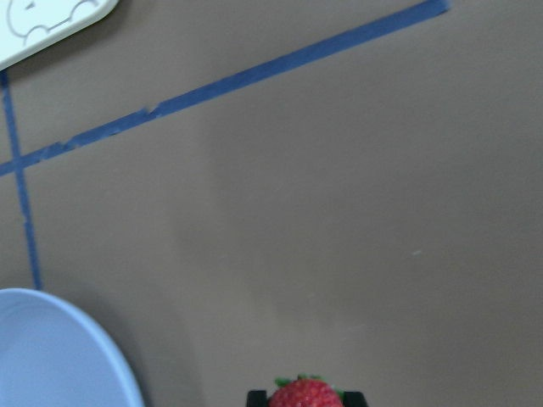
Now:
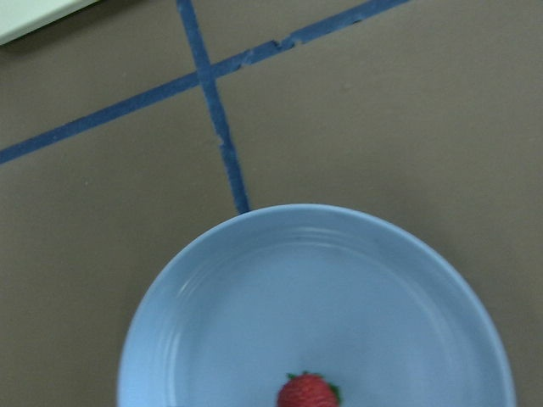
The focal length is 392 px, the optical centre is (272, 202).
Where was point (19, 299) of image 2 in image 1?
out of view
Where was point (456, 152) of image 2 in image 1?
[171, 255]
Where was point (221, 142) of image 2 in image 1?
[25, 221]
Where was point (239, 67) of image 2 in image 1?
[38, 161]
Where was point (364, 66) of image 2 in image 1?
[117, 173]
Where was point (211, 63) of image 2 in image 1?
[21, 155]
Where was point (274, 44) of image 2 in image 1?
[61, 145]
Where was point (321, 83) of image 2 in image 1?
[89, 183]
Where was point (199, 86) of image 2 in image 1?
[13, 173]
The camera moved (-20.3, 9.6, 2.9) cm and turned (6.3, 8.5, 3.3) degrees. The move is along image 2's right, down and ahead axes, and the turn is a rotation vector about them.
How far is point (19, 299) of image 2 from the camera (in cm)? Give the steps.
In image 1: out of view, so can't triangulate
Estimated depth ≈ 25.8 cm
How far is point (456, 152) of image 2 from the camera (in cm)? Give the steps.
In image 1: (171, 255)
Lens distortion: small
Without the rotation = (171, 255) rotated by (-6.3, -8.5, -3.3) degrees = (108, 312)
Parallax in x = 108 - 456 = -348 px
Pixels from centre = 108 - 272 = -164 px
Depth = (focal length × move right - pixels from centre × move ahead) / parallax = (392 × (-20.3) - (-164) × 2.9) / (-348) = (-7957.6 - (-475.6)) / (-348) = -7482 / (-348) = 21.5 cm
